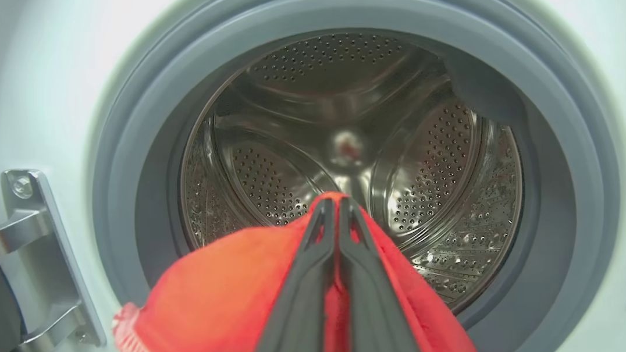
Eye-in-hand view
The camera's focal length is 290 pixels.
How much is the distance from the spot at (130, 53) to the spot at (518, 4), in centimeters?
Looks like 21.1 cm.
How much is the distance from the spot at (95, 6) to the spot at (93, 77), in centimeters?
Looks like 4.0 cm.
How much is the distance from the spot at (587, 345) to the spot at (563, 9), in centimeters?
Looks like 23.7 cm.
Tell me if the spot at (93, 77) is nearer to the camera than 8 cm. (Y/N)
N.
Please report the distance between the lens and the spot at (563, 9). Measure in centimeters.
12.9 cm, roughly.
